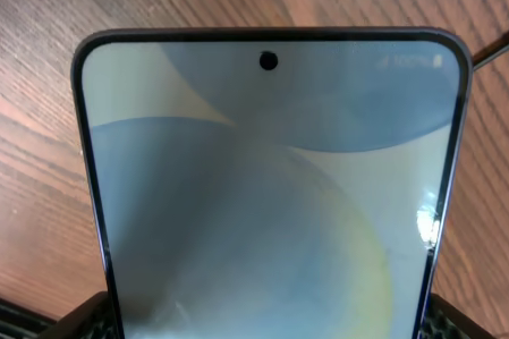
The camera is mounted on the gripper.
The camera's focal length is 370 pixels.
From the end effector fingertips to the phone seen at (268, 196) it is 4 centimeters.
